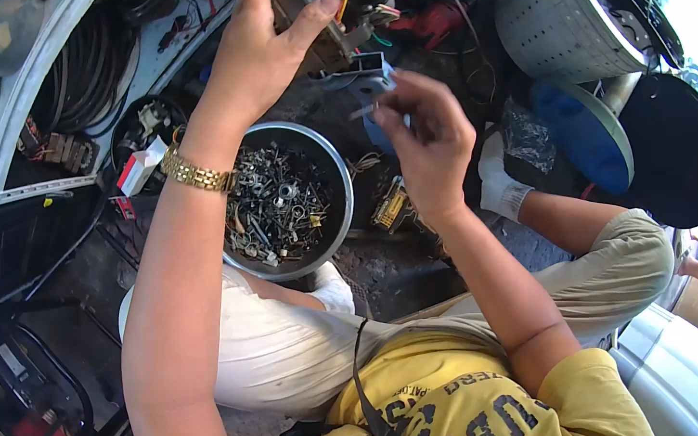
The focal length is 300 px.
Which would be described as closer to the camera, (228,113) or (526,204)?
(228,113)

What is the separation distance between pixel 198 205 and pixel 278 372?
211 mm

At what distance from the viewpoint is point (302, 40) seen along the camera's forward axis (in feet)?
0.57

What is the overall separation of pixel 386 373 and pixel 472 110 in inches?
23.44

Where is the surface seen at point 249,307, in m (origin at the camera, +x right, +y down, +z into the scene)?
(-0.097, 0.087, 0.271)

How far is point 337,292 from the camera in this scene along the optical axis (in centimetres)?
54.5

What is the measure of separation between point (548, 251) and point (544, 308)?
533 mm

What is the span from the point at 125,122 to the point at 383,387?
2.254ft

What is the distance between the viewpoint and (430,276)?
2.271ft

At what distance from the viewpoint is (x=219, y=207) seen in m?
0.18

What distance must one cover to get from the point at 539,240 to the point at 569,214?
0.32 meters

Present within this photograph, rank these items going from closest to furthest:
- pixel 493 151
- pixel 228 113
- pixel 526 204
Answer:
pixel 228 113 → pixel 526 204 → pixel 493 151

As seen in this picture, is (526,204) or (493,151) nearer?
(526,204)

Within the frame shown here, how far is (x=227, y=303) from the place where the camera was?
256 millimetres

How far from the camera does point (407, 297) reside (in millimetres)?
703

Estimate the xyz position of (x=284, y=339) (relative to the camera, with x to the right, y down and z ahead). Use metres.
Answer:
(-0.066, 0.128, 0.291)

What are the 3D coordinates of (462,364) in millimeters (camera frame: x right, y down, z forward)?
(132, 161, 288)

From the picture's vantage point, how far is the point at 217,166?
17.3cm

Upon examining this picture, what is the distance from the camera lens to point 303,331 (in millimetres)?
320

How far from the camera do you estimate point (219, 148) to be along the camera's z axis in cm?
16.8

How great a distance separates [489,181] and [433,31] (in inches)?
13.17

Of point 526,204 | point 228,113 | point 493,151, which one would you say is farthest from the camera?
point 493,151
